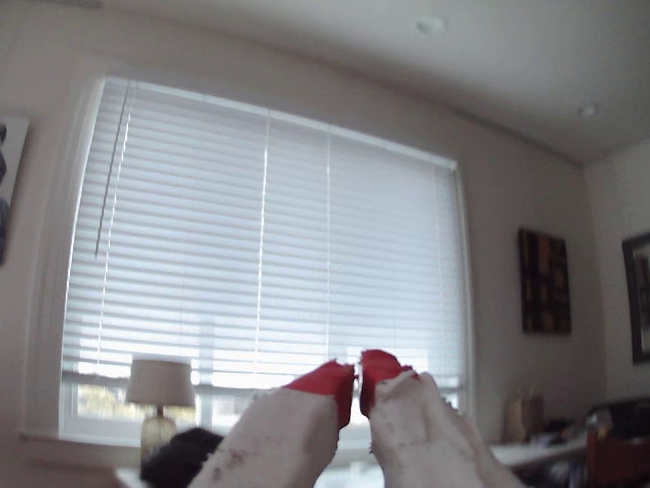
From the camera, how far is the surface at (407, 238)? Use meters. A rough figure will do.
1.46
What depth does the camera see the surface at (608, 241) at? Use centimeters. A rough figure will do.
185
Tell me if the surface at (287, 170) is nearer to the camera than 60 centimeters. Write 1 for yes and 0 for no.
0
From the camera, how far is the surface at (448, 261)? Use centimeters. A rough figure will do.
150
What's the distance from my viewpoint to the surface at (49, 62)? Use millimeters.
1106
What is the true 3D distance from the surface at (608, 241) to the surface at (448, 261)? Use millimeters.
822
